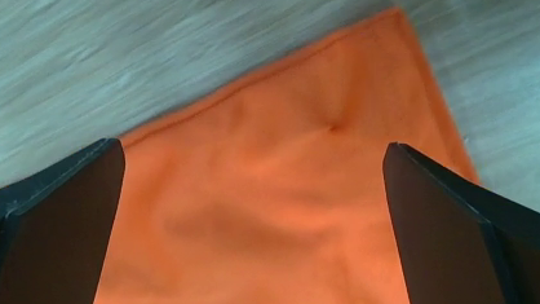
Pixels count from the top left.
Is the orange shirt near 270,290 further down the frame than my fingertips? yes
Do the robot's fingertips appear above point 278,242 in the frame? yes
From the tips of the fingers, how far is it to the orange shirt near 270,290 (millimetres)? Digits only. 97
